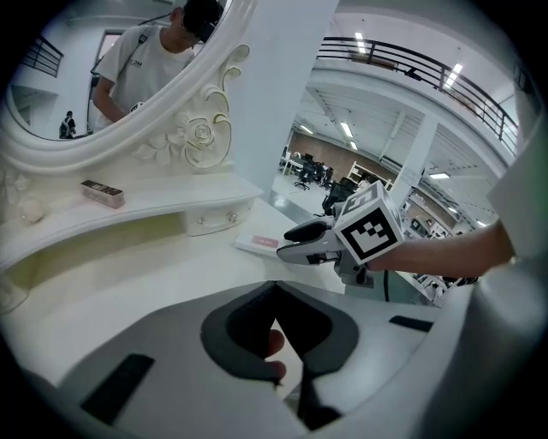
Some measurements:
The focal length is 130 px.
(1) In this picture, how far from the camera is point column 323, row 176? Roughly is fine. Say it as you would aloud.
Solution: Four thousand five hundred sixty-six millimetres
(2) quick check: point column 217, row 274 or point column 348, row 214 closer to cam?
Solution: Point column 348, row 214
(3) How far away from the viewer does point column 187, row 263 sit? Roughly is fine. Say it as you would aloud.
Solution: One hundred ninety-four millimetres
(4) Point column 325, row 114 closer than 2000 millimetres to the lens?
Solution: No
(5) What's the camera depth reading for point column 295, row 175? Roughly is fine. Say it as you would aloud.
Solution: Four thousand seven hundred fifty-eight millimetres
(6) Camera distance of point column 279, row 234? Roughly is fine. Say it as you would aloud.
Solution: Three hundred forty-four millimetres
